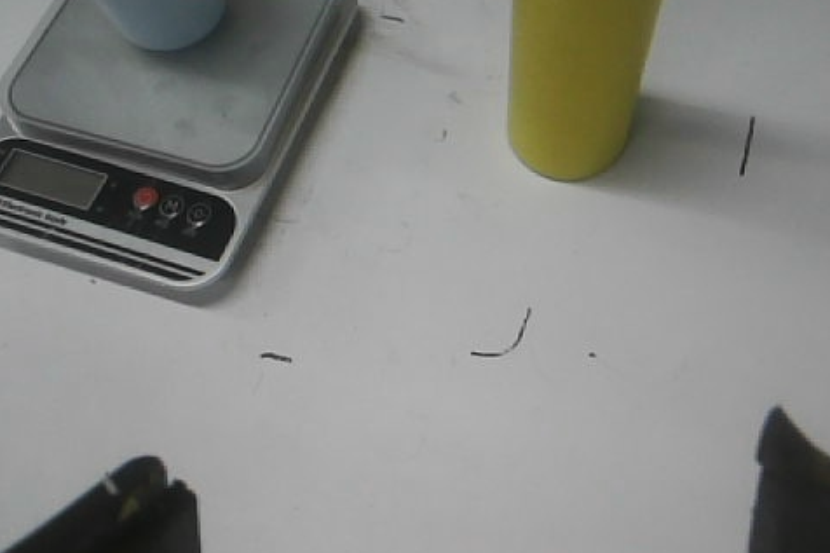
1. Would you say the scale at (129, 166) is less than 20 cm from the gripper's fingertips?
No
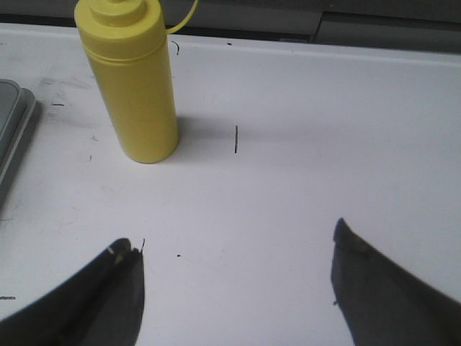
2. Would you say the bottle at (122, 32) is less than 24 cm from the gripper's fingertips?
Yes
